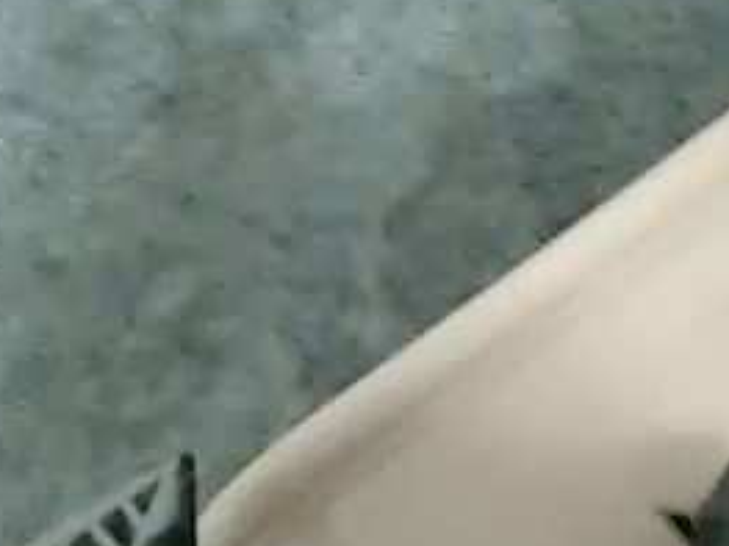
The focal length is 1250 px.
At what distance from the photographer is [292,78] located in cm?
19.6

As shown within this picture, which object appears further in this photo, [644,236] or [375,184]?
[375,184]

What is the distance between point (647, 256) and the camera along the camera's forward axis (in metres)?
0.135

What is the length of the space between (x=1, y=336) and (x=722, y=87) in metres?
0.115

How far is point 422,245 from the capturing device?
18.8cm

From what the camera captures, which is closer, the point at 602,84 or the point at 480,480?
the point at 480,480

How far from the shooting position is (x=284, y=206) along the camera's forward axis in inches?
7.51

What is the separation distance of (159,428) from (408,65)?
0.068 meters

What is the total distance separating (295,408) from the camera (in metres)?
0.183

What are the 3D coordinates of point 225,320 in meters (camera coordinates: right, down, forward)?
(-0.021, 0.007, 0.187)

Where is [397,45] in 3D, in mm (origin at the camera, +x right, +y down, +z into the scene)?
(5, -36, 196)

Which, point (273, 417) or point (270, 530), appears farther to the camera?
point (273, 417)

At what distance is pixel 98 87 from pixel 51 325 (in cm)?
3.9

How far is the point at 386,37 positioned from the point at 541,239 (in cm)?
4.0

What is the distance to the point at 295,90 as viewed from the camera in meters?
0.195

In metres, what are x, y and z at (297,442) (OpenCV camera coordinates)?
(-0.007, 0.018, 0.130)

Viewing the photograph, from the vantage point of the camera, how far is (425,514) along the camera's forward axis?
0.130 m

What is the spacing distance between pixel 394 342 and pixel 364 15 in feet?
0.173

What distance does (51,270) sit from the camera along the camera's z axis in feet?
0.625

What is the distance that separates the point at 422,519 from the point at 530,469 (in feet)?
0.041

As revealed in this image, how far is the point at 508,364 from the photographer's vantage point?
13.3 cm
